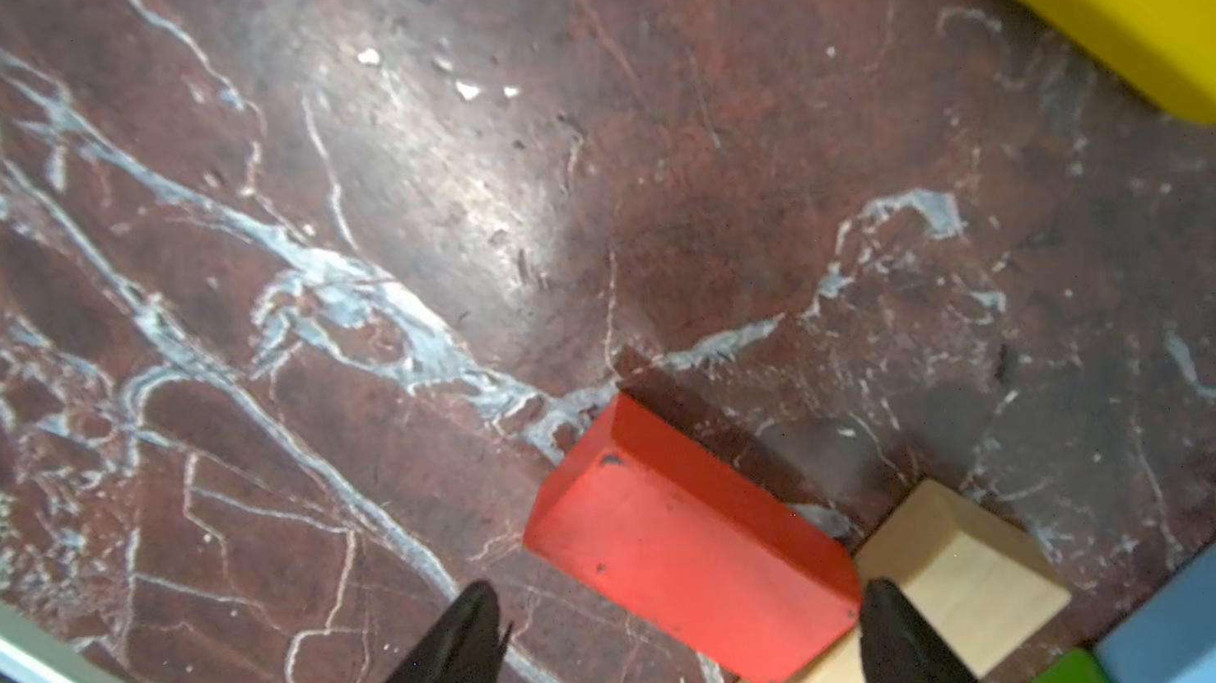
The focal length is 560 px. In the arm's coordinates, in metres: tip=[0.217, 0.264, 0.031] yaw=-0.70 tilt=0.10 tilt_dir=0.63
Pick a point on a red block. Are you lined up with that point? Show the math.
Red block: pixel (649, 521)
Where the gripper would land: (680, 568)
Error right in the image: about -0.005 m
Error up in the image: about 0.011 m
Image right, in the arm's axes = (cos(yaw), sin(yaw)) = (cos(-0.70), sin(-0.70)) = (0.765, -0.644)
Image up, in the arm's axes = (-sin(yaw), cos(yaw)) = (0.644, 0.765)
Move = error right * image right + error up * image up = -0.005 * (0.765, -0.644) + 0.011 * (0.644, 0.765) = (0.003, 0.012) m
Target = tip + move = (0.217, 0.264) + (0.003, 0.012) = (0.220, 0.276) m
Distance to move = sqrt(0.003^2 + 0.012^2) = 0.012 m
Lined up (within 0.02 m)? 0.012 < 0.02, so yes
